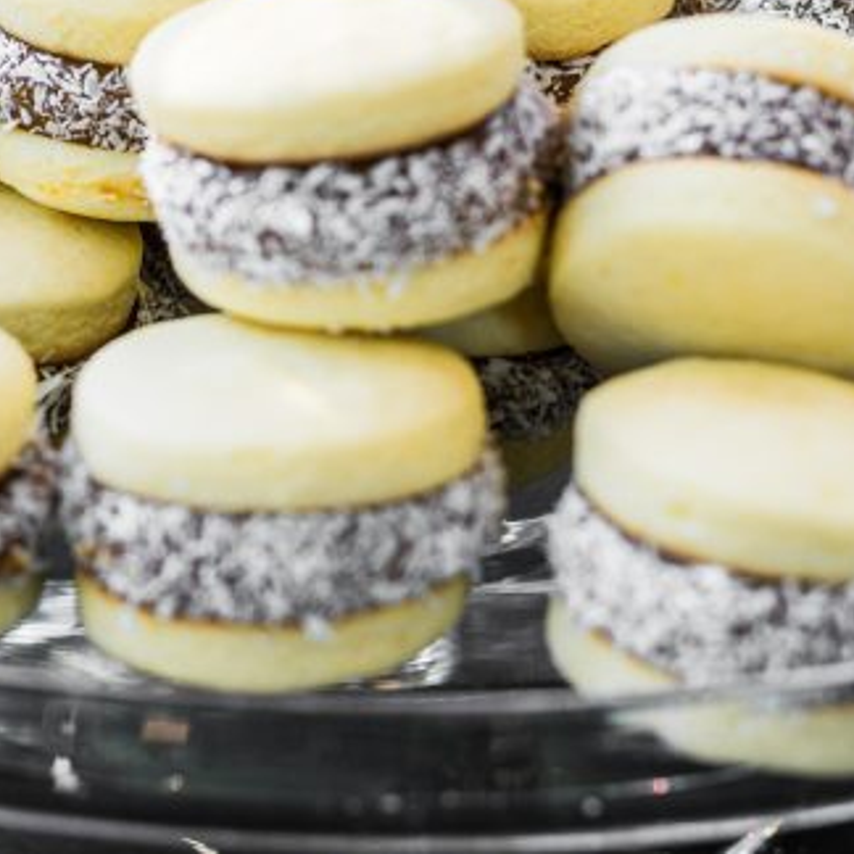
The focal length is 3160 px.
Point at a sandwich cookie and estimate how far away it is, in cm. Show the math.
Pixel: (275, 504)
Endpoints: (64, 510), (496, 494)
Span in the image = √((496 - 64)² + (510 - 494)²) = 432 px
Real span ≈ 5.5 cm
Depth = focal length · real span / span in the image = 3160 · 5.5 / 432 = 40.2 cm
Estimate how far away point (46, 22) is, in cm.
45.8
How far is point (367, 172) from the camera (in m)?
0.406
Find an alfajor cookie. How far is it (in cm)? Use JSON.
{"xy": [765, 557], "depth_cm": 38.6}
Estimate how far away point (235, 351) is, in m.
0.416
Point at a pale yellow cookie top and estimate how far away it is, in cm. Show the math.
Pixel: (272, 415)
Endpoints: (72, 409), (483, 420)
Span in the image = √((483 - 72)² + (420 - 409)²) = 411 px
Real span ≈ 5.2 cm
Depth = focal length · real span / span in the image = 3160 · 5.2 / 411 = 40.0 cm
